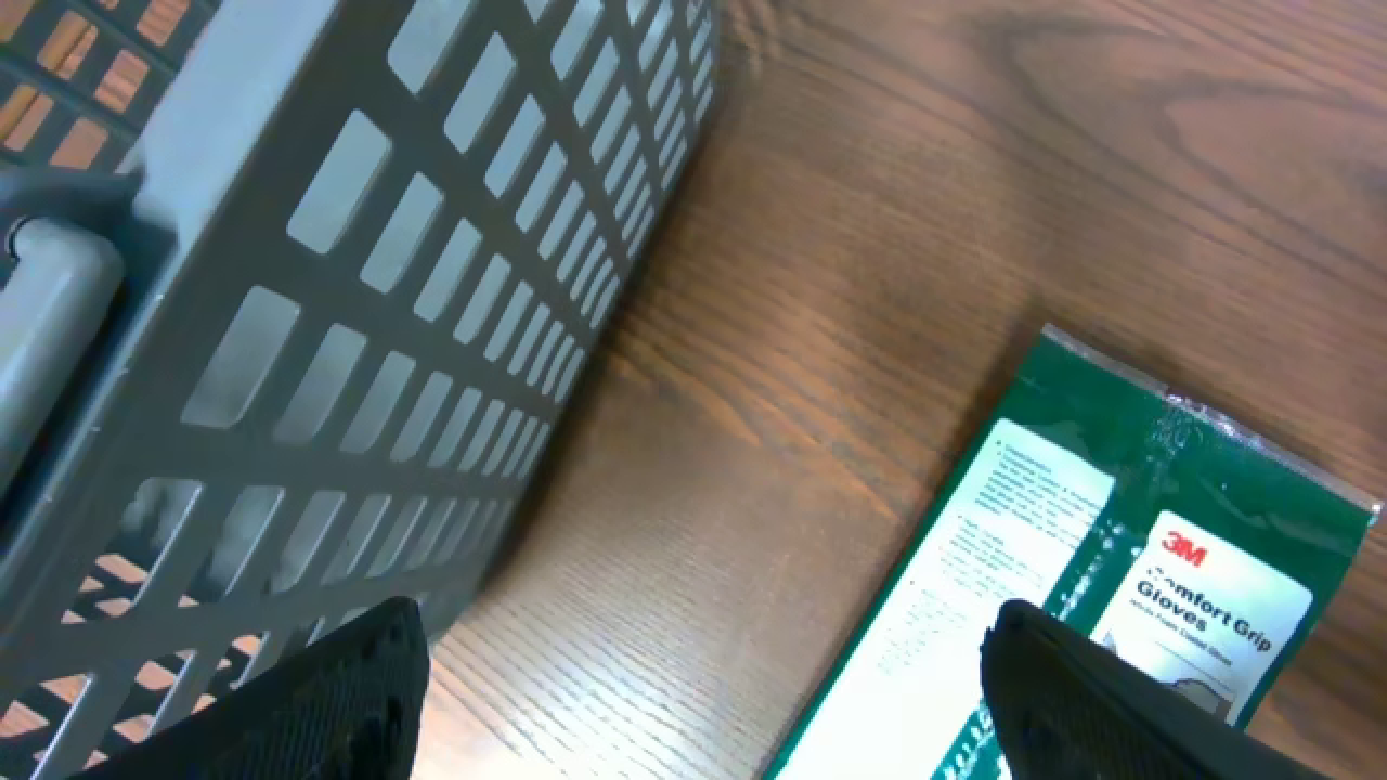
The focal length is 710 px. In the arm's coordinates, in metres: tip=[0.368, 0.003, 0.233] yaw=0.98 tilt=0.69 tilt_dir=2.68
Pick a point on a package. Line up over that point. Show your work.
Package: pixel (1123, 512)
Where the gripper would land: (746, 581)
Gap right in the picture ≈ 0.152 m
Gap up in the picture ≈ 0.030 m
Picture right, in the arm's axes = (cos(yaw), sin(yaw)) = (cos(0.98), sin(0.98)) = (0.557, 0.830)
Picture up, in the arm's axes = (-sin(yaw), cos(yaw)) = (-0.830, 0.557)
Move = gap right * picture right + gap up * picture up = 0.152 * (0.557, 0.830) + 0.030 * (-0.830, 0.557) = (0.060, 0.143) m
New position = tip + move = (0.368, 0.003) + (0.060, 0.143) = (0.428, 0.146) m
Distance to move = sqrt(0.060^2 + 0.143^2) = 0.155 m
Lined up before moving (within 0.02 m)? 0.155 >= 0.02, so no
